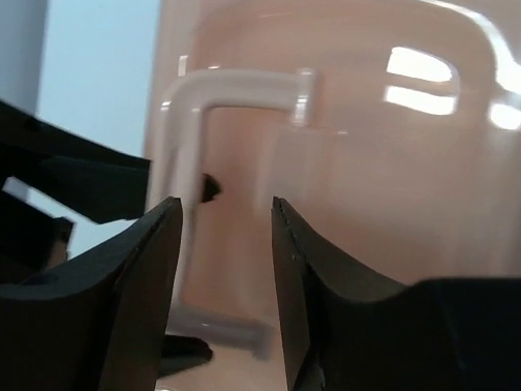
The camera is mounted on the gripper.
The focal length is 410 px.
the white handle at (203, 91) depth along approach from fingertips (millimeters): 38
